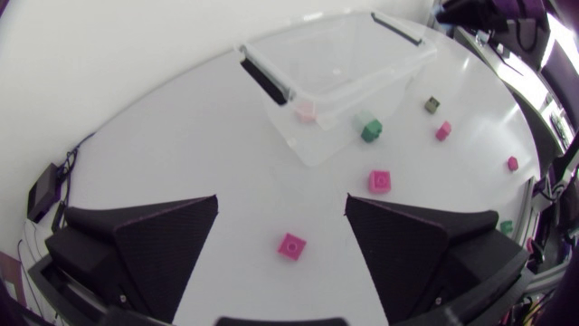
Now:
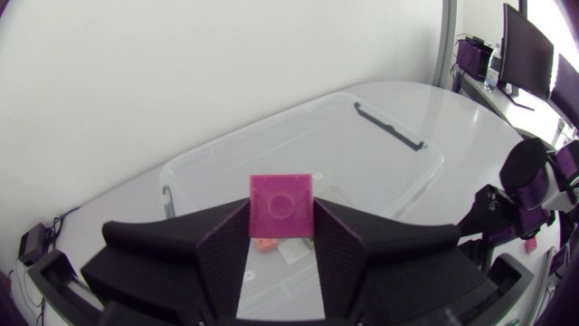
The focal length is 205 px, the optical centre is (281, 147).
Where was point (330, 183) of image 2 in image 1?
[348, 76]
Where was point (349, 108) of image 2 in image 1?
[367, 16]
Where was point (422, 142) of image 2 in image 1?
[421, 39]
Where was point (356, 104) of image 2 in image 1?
[372, 13]
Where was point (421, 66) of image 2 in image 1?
[416, 11]
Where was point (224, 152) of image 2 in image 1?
[279, 33]
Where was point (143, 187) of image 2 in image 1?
[171, 93]
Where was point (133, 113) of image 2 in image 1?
[165, 24]
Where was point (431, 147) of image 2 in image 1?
[427, 42]
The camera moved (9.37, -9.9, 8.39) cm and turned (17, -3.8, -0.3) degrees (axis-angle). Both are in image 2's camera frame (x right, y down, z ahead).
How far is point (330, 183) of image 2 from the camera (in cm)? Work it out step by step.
In image 1: (348, 76)
Lens distortion: too large to triangulate
Depth by eye ~ 38.9 cm
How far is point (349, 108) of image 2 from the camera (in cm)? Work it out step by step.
In image 1: (367, 16)
Lens distortion: too large to triangulate
Depth by eye ~ 29.8 cm
